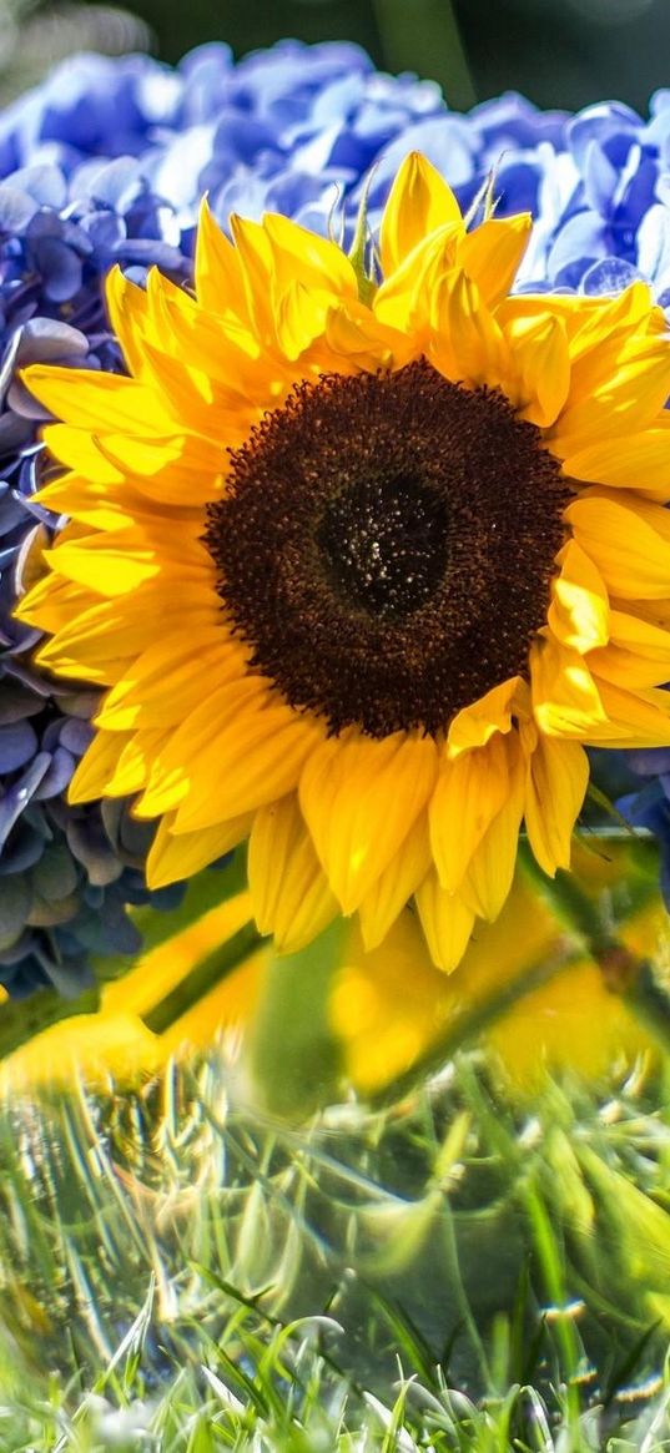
Q1. Looking at the dark brown disc florets, how wide is it in centimeters? Round it. Answer in JSON.
A1. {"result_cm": 8}

Q2. Let me know the depth of the dark brown disc florets. [centimeters] Round it. Answer in JSON.
A2. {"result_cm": 53}

